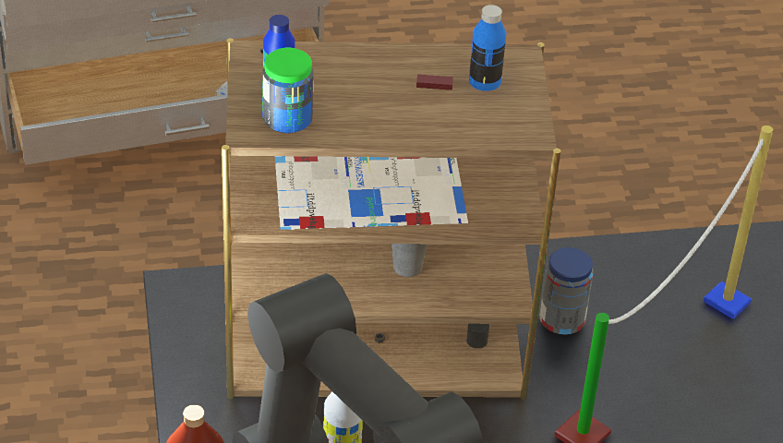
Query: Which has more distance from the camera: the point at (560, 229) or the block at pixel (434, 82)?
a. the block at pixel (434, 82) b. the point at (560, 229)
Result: b
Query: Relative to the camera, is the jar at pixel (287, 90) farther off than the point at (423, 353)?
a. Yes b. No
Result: b
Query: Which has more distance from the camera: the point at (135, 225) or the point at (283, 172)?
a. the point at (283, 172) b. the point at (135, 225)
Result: b
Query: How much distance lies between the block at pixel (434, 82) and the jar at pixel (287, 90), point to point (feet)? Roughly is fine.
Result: 1 foot
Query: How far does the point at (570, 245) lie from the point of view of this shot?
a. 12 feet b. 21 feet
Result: a
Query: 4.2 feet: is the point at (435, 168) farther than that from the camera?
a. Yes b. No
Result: a
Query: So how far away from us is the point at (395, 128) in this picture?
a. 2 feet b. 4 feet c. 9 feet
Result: c
